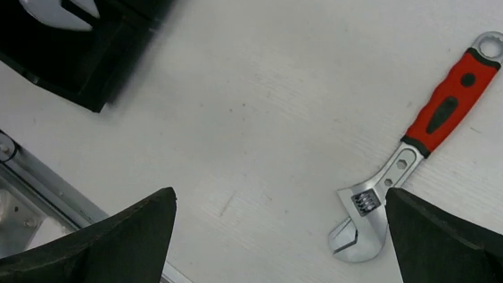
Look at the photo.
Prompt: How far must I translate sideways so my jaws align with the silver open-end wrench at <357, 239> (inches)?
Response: 3 in right

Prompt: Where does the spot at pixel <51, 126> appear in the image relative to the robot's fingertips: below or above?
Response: above

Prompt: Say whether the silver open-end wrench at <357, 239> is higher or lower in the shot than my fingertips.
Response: lower

